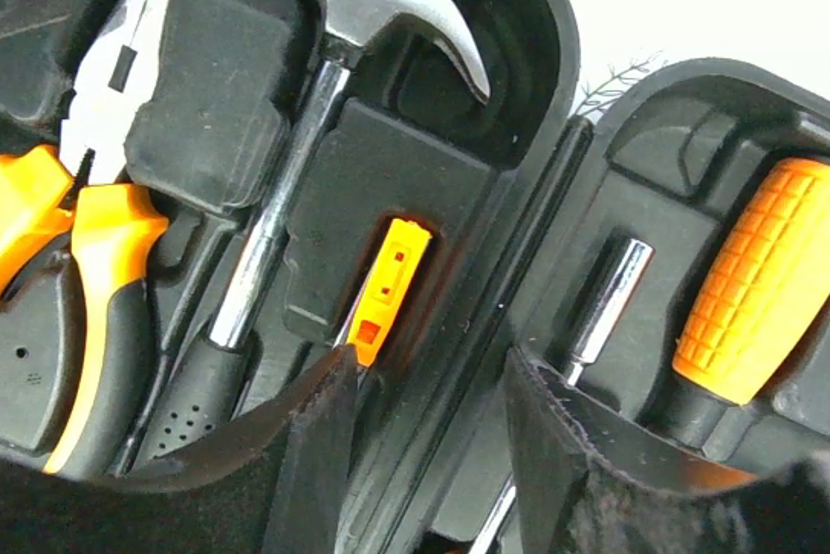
### Give the straight-line distance between the thin metal shaft located at (259, 262) and the tool tip. [inches] Return JSON.
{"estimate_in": 1.9}

### How long is a straight line from the fingertips to the thick orange handle located at (787, 250)? [inches] Return JSON.
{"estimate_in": 3.6}

